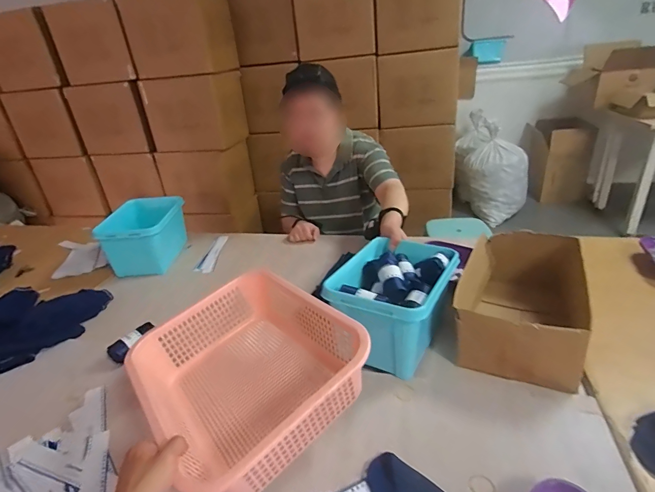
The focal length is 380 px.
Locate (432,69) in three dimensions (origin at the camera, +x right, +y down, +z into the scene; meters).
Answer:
(0.648, -1.088, 2.330)

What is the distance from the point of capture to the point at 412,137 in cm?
251.9

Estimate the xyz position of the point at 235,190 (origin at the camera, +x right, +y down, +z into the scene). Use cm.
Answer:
(-64.2, -38.9, 263.8)

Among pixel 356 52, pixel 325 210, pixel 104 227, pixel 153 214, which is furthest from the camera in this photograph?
pixel 356 52

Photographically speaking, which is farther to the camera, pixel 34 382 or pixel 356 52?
pixel 356 52

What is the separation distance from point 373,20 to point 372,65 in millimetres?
250

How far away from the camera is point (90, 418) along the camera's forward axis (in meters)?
0.673

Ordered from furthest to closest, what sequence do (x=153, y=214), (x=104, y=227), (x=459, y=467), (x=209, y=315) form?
(x=153, y=214)
(x=104, y=227)
(x=209, y=315)
(x=459, y=467)

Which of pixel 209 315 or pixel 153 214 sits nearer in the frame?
pixel 209 315

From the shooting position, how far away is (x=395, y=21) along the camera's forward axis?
2.277 meters

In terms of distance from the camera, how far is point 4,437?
2.166ft

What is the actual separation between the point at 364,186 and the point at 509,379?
830 mm

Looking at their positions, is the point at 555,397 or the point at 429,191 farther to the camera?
the point at 429,191

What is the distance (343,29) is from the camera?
7.910 feet

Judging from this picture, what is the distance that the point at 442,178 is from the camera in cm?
268.0

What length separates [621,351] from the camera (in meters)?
0.682

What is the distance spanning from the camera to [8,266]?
126.9cm

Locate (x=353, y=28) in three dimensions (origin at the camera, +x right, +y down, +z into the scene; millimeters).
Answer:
(164, -1363, 2366)

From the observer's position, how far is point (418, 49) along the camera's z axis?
229.6 cm

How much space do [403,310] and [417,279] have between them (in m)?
0.154

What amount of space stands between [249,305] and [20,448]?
446mm

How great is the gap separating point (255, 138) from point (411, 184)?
116.4cm

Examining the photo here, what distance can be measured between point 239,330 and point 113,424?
26.9cm
